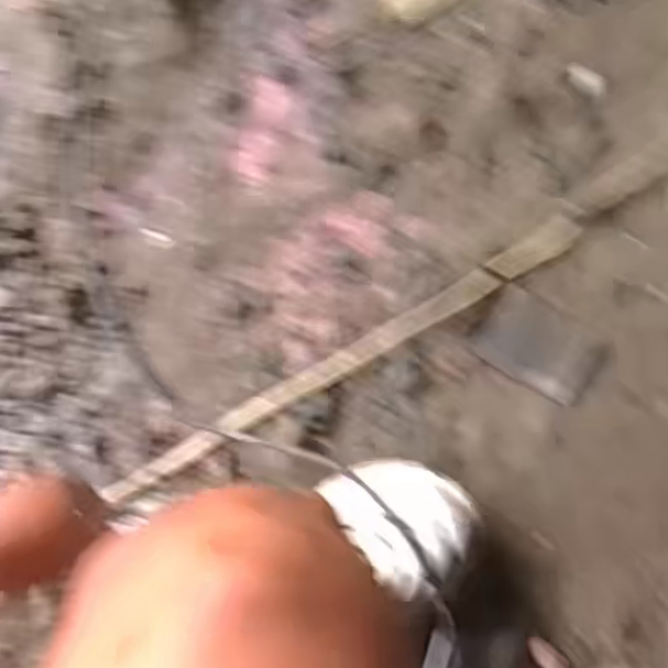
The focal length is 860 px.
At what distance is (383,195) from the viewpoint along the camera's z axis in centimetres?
81.3

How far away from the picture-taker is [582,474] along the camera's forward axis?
2.533 feet

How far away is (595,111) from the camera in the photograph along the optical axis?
0.82m

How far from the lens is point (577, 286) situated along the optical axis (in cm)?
80.1

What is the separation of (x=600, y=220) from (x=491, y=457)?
0.765 feet

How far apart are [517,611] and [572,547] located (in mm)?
74

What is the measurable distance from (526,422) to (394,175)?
0.26 m

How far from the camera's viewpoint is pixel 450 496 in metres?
0.72

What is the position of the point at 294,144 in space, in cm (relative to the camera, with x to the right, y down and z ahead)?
(-3.9, -18.0, 82.0)

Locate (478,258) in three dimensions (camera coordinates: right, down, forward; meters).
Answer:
(0.126, -0.067, 0.781)

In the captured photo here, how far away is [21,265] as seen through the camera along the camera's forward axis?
31.48 inches

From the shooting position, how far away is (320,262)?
0.81 metres

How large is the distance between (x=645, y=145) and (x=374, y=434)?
1.149ft

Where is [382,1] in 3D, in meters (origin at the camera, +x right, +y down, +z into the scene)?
(0.044, -0.312, 0.815)

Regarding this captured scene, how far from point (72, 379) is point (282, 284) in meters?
0.22

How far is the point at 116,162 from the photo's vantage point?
0.81 m

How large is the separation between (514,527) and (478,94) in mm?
389

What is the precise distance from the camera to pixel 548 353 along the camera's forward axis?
78.7 centimetres
